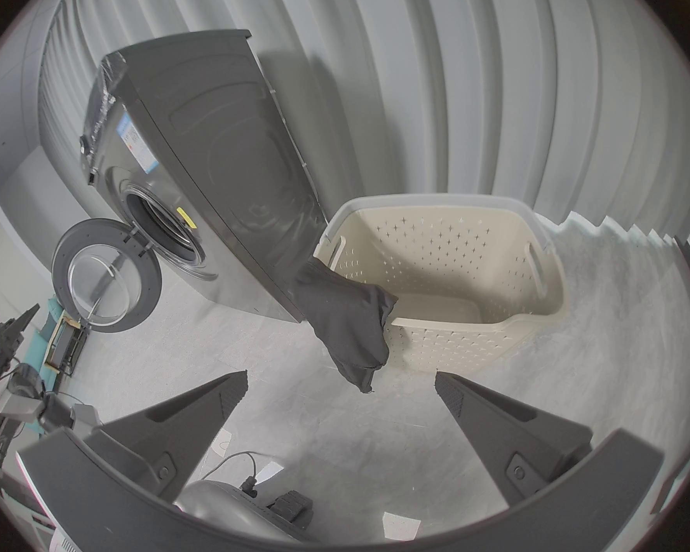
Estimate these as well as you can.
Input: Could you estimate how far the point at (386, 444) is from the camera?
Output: 40.0 centimeters
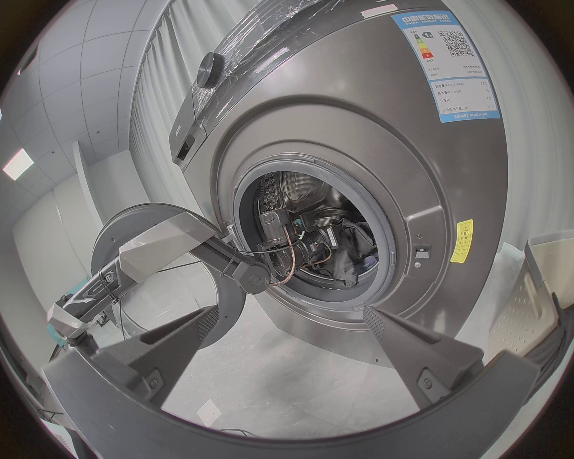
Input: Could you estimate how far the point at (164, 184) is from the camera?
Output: 187.6 centimeters
